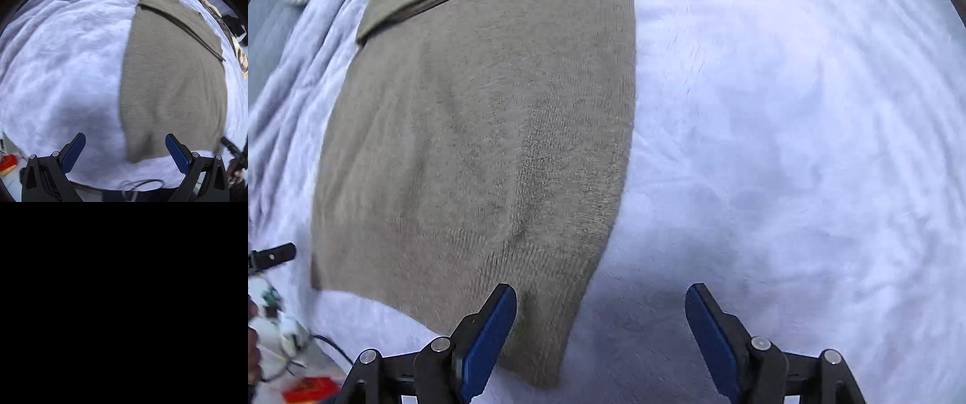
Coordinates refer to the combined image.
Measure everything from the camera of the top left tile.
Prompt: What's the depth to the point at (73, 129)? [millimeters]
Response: Close to 137 mm.

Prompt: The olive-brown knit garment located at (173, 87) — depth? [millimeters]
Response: The depth is 163 mm.

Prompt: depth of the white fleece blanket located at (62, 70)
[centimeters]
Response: Roughly 13.8 cm.

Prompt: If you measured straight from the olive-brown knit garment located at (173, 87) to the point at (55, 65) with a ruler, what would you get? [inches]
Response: roughly 9.0 in

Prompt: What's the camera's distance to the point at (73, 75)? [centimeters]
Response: 14.2 cm.

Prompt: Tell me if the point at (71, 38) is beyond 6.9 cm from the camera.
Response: yes

